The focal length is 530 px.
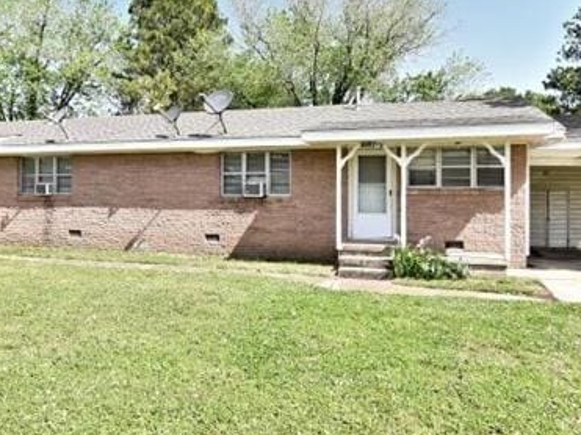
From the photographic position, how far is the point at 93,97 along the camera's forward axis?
30.9 meters

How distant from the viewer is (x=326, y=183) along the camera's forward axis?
40.0 ft

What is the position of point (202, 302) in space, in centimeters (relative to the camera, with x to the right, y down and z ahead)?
(-123, 118, 747)

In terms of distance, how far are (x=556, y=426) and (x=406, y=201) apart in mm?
7740

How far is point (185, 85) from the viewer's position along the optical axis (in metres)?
29.1

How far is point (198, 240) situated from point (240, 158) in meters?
2.26

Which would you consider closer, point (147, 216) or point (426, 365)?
point (426, 365)

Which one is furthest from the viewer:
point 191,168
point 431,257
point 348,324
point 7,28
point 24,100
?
point 24,100

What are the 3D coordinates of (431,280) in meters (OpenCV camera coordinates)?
(2.49, 1.11, 9.63)

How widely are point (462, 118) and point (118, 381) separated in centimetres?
885

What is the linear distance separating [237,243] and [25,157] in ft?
21.8

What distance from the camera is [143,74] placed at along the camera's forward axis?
30.2m

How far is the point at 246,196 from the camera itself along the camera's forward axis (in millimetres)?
12716

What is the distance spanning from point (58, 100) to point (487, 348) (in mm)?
29465

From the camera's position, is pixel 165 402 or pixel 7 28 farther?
pixel 7 28

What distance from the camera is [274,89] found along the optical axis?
27618 mm

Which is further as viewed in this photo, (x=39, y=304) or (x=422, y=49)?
(x=422, y=49)

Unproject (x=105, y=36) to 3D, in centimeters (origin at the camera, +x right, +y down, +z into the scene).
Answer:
(-1050, -1028, 2934)

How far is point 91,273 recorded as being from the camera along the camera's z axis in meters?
9.95

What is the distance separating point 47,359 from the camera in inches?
202

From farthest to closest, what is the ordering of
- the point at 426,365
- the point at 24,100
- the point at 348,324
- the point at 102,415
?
the point at 24,100, the point at 348,324, the point at 426,365, the point at 102,415

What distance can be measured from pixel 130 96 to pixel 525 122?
24.9 metres

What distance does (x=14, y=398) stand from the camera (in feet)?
14.0
